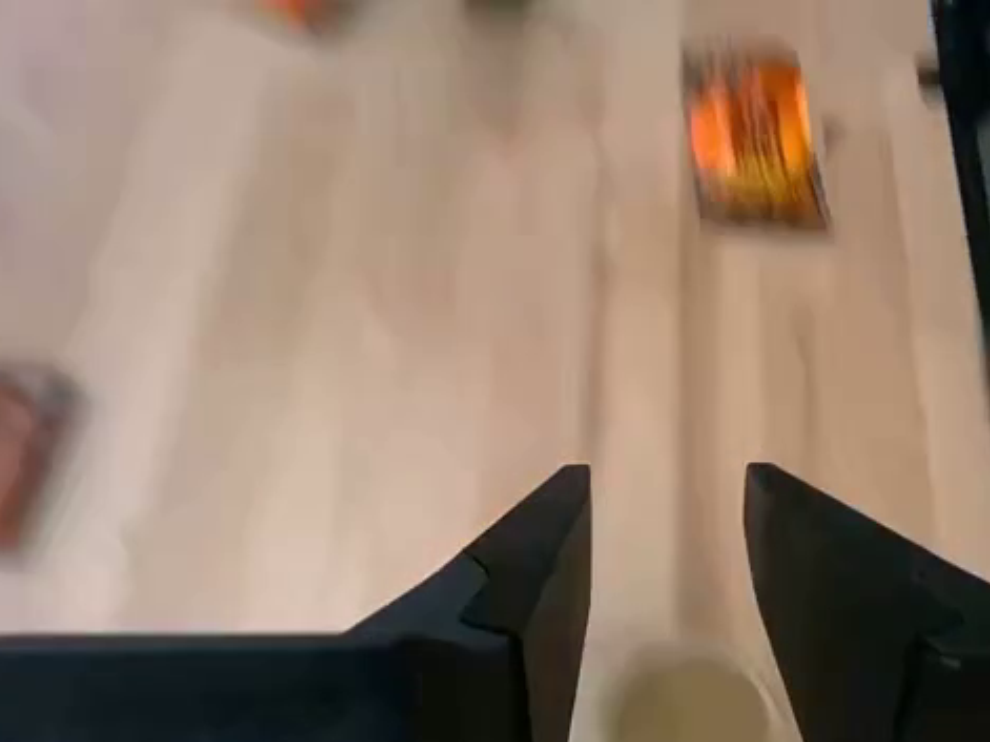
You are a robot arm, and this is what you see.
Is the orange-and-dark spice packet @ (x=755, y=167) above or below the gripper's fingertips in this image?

In the image, the orange-and-dark spice packet @ (x=755, y=167) is above the gripper's fingertips.

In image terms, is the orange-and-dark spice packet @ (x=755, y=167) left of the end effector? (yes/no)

no

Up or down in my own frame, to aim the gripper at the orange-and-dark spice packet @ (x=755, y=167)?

To aim directly at the orange-and-dark spice packet @ (x=755, y=167), the end effector must shift, in its own frame, up.

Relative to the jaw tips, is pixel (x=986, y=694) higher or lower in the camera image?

Pixel (x=986, y=694) is lower in the camera image.

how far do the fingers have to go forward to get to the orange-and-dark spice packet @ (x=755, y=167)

Along the tool axis, the orange-and-dark spice packet @ (x=755, y=167) sits beyond the tool tip by 12.7 in.

